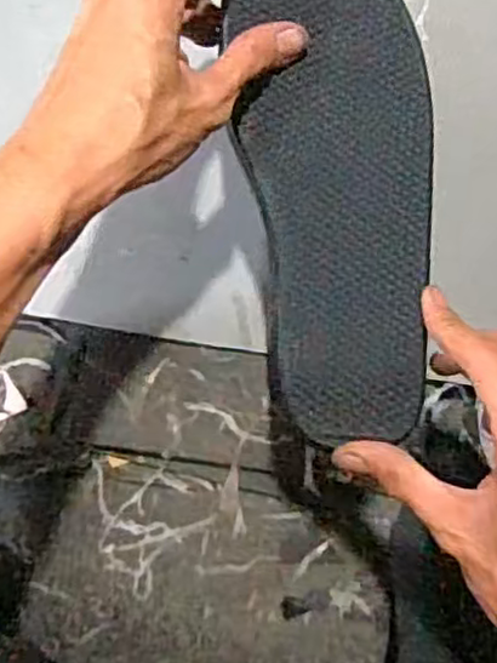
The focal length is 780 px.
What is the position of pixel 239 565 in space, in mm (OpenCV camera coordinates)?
(-4, 151, 547)

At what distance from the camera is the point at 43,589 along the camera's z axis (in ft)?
1.81

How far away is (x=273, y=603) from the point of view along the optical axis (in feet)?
1.81

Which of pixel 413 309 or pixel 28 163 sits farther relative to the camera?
pixel 413 309

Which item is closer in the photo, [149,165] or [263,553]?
[149,165]

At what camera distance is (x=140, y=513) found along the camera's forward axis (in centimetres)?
54.7

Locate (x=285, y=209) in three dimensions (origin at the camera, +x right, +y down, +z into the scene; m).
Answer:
(0.019, -0.062, 0.390)

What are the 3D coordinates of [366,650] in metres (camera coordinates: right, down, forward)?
(0.081, 0.209, 0.554)

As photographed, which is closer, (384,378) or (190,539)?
(384,378)

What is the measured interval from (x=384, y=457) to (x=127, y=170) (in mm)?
180

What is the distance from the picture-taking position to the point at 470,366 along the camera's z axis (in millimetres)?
360

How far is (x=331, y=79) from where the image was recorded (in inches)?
15.08

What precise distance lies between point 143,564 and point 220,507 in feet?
0.21

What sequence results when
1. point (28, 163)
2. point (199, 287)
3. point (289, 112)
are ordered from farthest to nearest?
point (199, 287) > point (289, 112) > point (28, 163)

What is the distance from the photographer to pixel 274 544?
0.54 meters

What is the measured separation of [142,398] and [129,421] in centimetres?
1.7

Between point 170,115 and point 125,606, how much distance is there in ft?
1.16

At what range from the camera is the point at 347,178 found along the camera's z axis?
0.39 meters

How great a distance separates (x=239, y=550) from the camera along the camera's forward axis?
54.4cm

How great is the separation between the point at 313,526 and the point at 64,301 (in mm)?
219

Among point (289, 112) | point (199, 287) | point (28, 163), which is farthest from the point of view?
point (199, 287)

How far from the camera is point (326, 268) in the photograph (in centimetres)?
39.2

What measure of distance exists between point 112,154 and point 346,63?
5.39 inches
